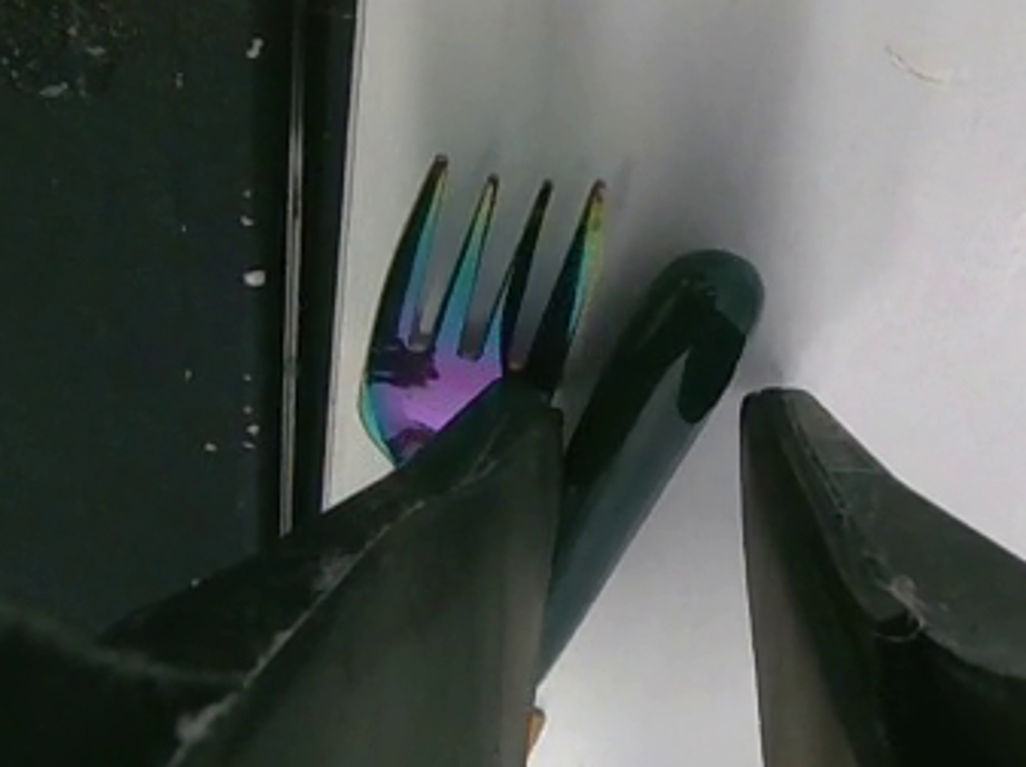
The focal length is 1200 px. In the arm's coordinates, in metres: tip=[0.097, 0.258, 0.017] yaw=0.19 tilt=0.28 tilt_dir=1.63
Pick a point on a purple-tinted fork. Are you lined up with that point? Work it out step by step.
Purple-tinted fork: pixel (424, 369)
Spot straight below the gripper: (645, 401)
Error right in the image ~ -0.028 m
Error up in the image ~ 0.004 m
Image right, in the arm's axes = (cos(yaw), sin(yaw)) = (cos(0.19), sin(0.19)) = (0.982, 0.189)
Image up, in the arm's axes = (-sin(yaw), cos(yaw)) = (-0.189, 0.982)
Move = error right * image right + error up * image up = -0.028 * (0.982, 0.189) + 0.004 * (-0.189, 0.982) = (-0.028, -0.001) m
New position = tip + move = (0.097, 0.258) + (-0.028, -0.001) = (0.069, 0.257) m
Distance to move = sqrt((-0.028)**2 + (-0.001)**2) = 0.028 m
Lined up (within 0.02 m)? 0.028 >= 0.02, so no
